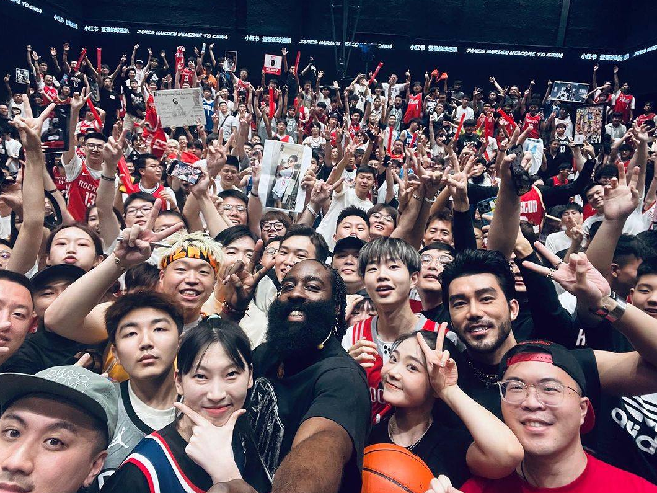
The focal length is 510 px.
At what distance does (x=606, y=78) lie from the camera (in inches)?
848

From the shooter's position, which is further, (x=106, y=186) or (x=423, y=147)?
(x=423, y=147)

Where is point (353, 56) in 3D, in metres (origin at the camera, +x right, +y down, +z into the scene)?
(1.09, -8.23, 22.24)

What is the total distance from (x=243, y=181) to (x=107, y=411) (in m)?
6.95

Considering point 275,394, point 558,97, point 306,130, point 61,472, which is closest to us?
point 61,472

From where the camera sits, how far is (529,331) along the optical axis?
12.1ft

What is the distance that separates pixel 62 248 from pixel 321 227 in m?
3.41

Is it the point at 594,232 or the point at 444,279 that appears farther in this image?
the point at 594,232

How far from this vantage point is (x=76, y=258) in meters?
4.13

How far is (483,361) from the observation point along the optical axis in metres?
3.21

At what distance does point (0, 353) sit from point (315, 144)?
38.3 ft

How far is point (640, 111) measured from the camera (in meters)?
19.0

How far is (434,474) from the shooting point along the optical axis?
2687 mm

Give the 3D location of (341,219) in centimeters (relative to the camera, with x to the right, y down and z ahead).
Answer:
(15, -30, 585)

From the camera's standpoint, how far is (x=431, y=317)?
13.8 ft

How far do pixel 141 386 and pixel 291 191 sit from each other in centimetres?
354

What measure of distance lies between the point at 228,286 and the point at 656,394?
2.92m

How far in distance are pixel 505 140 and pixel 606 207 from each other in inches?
79.1

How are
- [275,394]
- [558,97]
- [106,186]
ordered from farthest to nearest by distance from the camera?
[558,97] → [106,186] → [275,394]

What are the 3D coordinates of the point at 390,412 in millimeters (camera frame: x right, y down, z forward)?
(396, 1057, 3260)

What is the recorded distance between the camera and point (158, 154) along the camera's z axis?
1056 centimetres

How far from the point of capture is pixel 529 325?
3.73 meters
